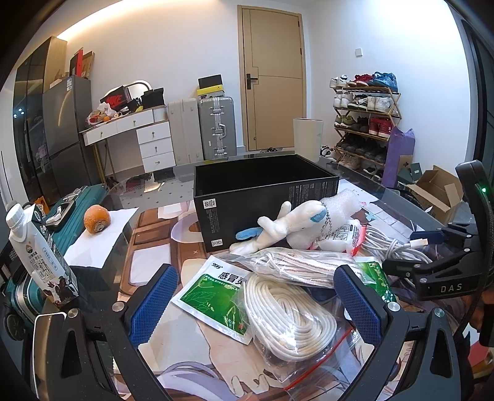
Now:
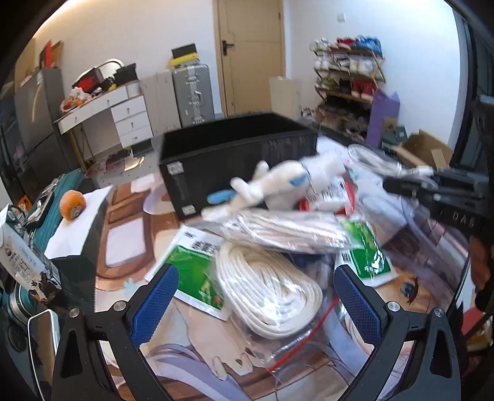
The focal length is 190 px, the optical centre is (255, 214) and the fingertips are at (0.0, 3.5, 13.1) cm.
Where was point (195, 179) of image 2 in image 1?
[226, 215]
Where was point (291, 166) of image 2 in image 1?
[313, 205]
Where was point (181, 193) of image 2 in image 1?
[212, 227]
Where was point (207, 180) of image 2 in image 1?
[237, 217]
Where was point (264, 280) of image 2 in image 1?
[286, 310]
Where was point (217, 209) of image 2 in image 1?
[244, 244]
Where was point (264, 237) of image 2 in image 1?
[288, 272]
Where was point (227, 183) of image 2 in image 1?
[254, 222]
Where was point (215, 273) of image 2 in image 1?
[242, 301]
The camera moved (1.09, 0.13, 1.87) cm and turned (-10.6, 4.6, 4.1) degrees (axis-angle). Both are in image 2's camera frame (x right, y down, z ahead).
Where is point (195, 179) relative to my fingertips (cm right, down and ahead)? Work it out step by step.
Same point in image 1: (226, 215)
Lens distortion: too large to triangulate
Depth ~ 17.9 cm
Right of the camera ~ -5.9 cm
Down from the camera ~ -3.4 cm
Offset = (right, down, depth) - fingertips = (-5.9, -3.4, 17.9) - (0.0, 3.5, 13.1) = (-5.9, -6.9, 4.8) cm
Is that point where the fingertips would close? no
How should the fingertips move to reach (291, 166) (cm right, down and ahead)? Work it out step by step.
Same point in image 1: (313, 205)
Lens distortion: small
Corrected for the turn = (313, 205) rotated by (10.6, -4.6, -4.1) degrees = (296, 166)
Parallax in x = 296 - 291 = 5 px, too small to triangulate
Depth ~ 17.0 cm
Right of the camera ~ 3.4 cm
Down from the camera ~ -4.4 cm
Offset = (right, down, depth) - fingertips = (3.4, -4.4, 17.0) - (0.0, 3.5, 13.1) = (3.4, -7.9, 3.9) cm
Is that point where the fingertips would close? no
